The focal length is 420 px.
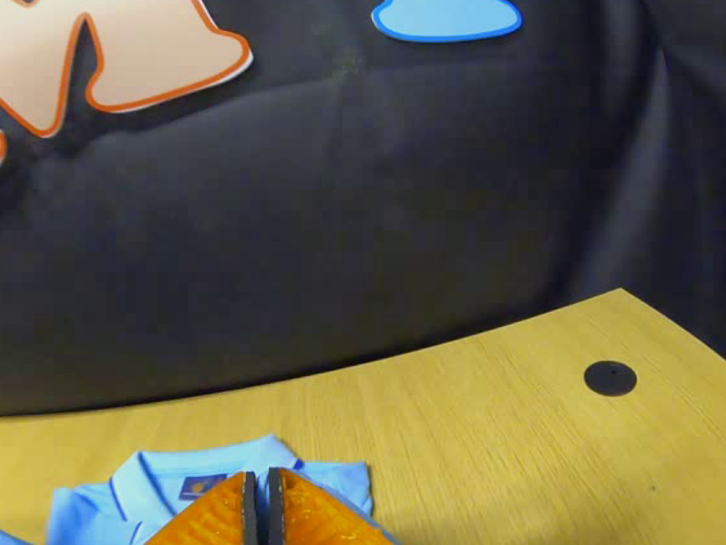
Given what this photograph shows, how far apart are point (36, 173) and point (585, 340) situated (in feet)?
1.881

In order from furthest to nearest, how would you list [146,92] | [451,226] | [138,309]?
[451,226]
[138,309]
[146,92]

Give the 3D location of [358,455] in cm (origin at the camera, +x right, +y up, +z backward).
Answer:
(0.3, -16.8, -30.7)

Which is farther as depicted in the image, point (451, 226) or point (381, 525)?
point (451, 226)

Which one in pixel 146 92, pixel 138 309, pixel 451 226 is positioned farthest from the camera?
pixel 451 226

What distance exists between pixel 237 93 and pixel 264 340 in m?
0.267

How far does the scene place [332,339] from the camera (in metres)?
0.415

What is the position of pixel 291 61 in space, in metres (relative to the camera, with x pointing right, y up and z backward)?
(-0.049, 0.206, -0.306)

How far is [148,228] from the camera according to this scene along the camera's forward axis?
12.64 inches

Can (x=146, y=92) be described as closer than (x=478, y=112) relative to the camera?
Yes

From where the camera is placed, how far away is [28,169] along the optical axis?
265 millimetres

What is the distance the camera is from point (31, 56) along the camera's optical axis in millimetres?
225

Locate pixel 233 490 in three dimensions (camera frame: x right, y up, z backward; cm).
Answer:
(-3.8, -8.1, -11.2)

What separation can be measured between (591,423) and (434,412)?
145mm

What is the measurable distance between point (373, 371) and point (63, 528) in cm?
34.3

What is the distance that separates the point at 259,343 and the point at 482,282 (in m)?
0.248

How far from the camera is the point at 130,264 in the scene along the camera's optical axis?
328 mm

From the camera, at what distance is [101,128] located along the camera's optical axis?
0.276 metres

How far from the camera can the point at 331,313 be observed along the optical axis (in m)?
0.402

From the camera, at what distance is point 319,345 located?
16.34 inches

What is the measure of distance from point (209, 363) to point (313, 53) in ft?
1.171

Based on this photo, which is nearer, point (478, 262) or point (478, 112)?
point (478, 112)

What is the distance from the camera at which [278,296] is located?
1.247 ft
